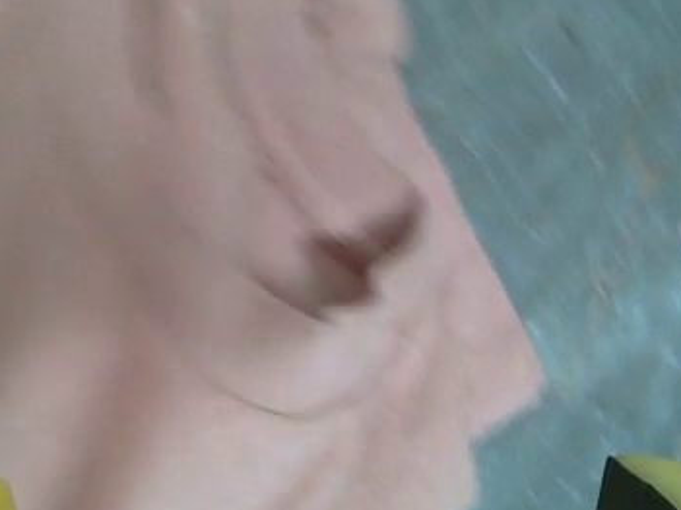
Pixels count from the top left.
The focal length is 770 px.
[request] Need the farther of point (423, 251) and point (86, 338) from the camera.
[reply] point (423, 251)
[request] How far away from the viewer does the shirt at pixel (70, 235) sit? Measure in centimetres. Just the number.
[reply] 17.0
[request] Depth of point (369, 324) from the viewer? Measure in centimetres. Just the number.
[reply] 21.0
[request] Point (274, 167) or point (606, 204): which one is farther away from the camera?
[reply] point (606, 204)
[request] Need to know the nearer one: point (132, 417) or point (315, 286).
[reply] point (132, 417)
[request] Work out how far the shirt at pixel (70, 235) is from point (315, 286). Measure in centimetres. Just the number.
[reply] 6.5
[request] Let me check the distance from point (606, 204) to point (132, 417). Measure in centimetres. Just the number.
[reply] 18.7
